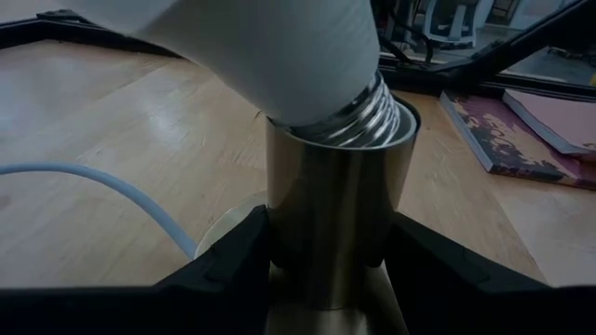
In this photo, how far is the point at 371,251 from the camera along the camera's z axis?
85 mm

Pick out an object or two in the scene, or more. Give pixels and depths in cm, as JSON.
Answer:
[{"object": "brass socket cylinder", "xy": [335, 186], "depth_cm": 6.7}]

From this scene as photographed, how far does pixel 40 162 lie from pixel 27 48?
10.17 inches

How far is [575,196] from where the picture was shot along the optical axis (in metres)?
0.200

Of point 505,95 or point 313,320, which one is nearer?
point 313,320

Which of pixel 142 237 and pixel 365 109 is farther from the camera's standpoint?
pixel 142 237

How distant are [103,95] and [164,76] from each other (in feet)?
0.217

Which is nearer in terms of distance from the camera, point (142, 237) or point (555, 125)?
point (142, 237)

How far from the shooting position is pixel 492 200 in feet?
0.613

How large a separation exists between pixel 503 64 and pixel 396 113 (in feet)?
1.049

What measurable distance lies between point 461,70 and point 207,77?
271 mm

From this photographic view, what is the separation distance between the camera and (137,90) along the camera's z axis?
0.268m

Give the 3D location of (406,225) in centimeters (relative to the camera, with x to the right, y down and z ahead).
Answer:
(3.1, 1.6, 8.9)

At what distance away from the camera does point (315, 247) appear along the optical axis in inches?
3.12

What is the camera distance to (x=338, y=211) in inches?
2.82

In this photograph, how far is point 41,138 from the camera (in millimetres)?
193

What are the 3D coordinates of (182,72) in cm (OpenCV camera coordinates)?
(-12.5, -10.4, 31.8)

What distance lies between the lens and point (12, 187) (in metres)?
0.153
